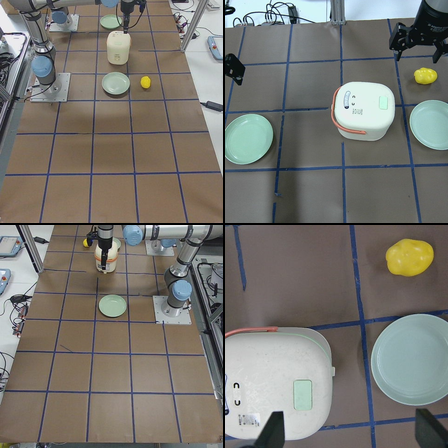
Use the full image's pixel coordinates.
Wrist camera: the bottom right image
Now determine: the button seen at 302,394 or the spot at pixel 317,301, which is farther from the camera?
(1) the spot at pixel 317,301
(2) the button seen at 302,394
(1) the spot at pixel 317,301
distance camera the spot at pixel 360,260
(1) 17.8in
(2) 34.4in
(1) 17.8in
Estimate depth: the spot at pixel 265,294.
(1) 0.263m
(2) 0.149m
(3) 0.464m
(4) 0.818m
(3) 0.464m
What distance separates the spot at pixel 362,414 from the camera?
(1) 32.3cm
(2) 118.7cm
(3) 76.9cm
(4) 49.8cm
(4) 49.8cm
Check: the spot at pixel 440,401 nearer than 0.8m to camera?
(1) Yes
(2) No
(1) Yes
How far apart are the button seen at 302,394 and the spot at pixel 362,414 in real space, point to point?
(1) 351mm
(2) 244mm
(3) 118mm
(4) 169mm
(2) 244mm
